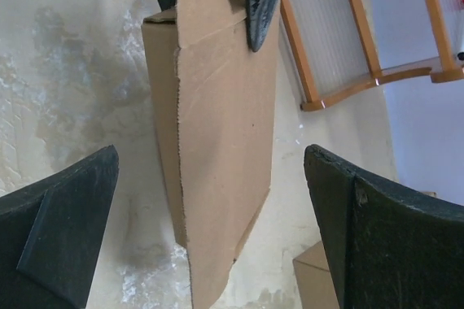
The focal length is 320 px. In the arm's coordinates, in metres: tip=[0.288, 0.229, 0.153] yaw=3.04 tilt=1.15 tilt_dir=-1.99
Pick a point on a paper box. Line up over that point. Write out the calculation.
Paper box: pixel (213, 87)
Spot straight below the gripper: (195, 152)
Gap right in the picture ≈ 0.006 m
Gap up in the picture ≈ 0.032 m
Picture right, in the arm's axes = (cos(yaw), sin(yaw)) = (cos(3.04), sin(3.04)) = (-0.995, 0.101)
Picture up, in the arm's axes = (-sin(yaw), cos(yaw)) = (-0.101, -0.995)
Move = gap right * picture right + gap up * picture up = 0.006 * (-0.995, 0.101) + 0.032 * (-0.101, -0.995) = (-0.009, -0.031) m
Target = tip + move = (0.288, 0.229) + (-0.009, -0.031) = (0.279, 0.198) m
Distance to move = sqrt((-0.009)^2 + (-0.031)^2) = 0.032 m
Lined up to begin with (within 0.02 m)? 0.032 >= 0.02, so no
